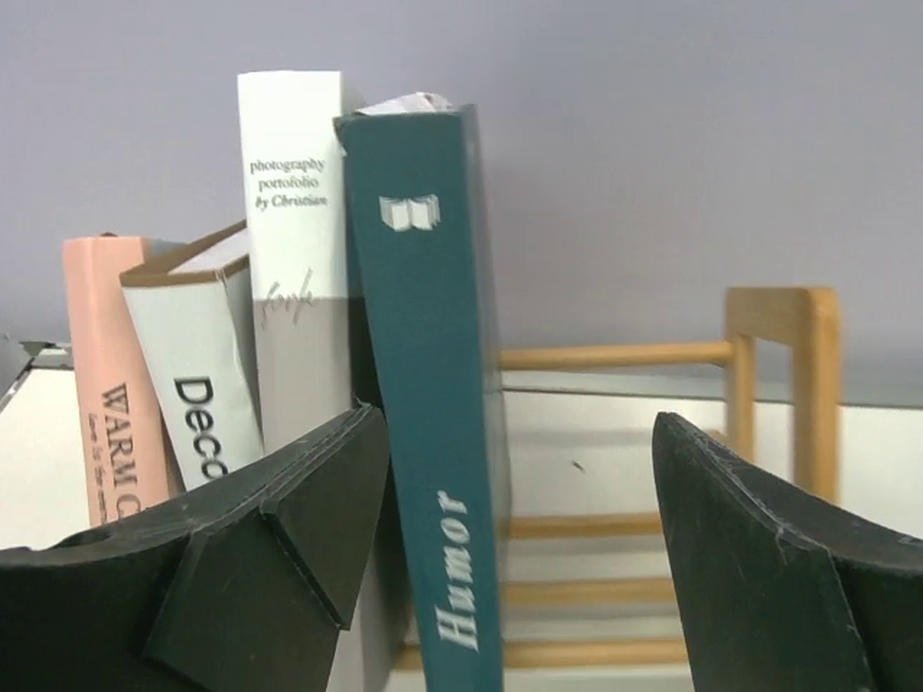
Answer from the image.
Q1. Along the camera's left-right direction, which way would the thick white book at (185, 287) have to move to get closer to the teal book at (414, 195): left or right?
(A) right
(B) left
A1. A

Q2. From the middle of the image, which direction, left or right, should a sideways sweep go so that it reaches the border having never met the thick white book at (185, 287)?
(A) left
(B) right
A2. B

